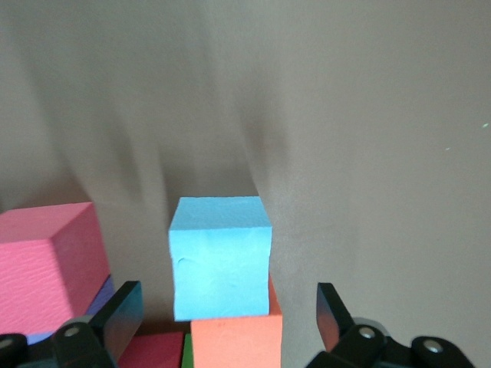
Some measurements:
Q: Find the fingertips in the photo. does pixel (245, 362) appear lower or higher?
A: lower
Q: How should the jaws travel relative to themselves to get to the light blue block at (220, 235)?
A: left 0 centimetres, up 4 centimetres, back 2 centimetres
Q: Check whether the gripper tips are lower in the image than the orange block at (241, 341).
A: no
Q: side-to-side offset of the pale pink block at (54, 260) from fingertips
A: left 10 centimetres
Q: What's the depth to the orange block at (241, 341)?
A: about 16 centimetres
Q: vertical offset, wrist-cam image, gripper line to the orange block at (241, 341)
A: down 2 centimetres
